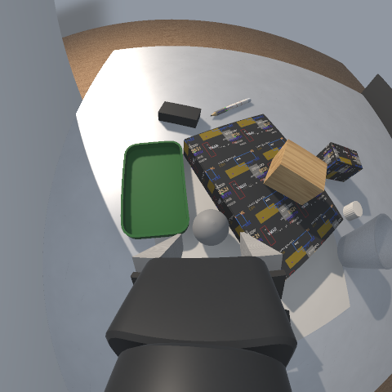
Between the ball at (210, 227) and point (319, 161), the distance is 6.1 inches.
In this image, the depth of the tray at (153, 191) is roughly 9.6 inches.
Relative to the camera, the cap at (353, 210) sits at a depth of 9.2 inches.
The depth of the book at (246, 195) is 8.5 inches.
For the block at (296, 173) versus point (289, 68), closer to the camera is the block at (296, 173).
